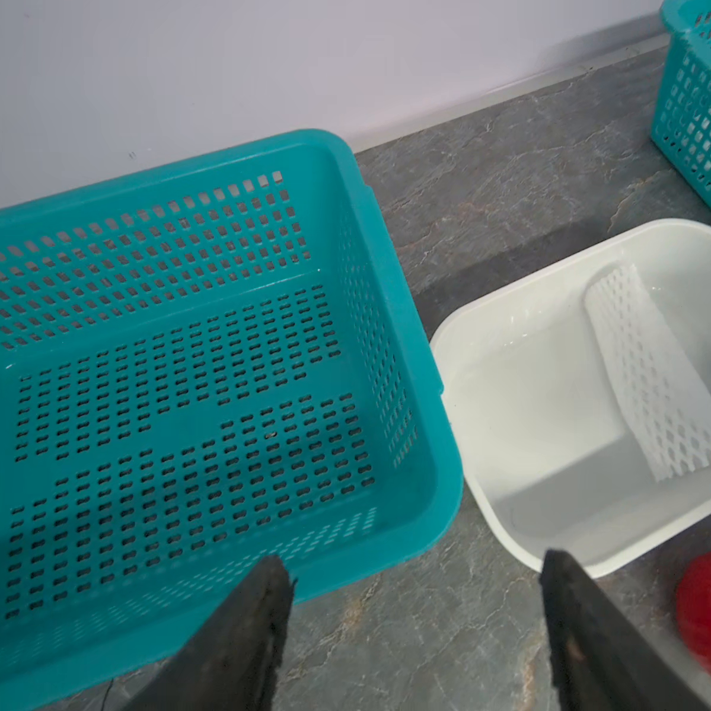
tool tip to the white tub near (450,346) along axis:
19.5 centimetres
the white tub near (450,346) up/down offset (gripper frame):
3.9 centimetres down
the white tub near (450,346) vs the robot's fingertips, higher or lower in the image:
Higher
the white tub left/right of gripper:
Right
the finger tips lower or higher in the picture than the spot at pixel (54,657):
Higher
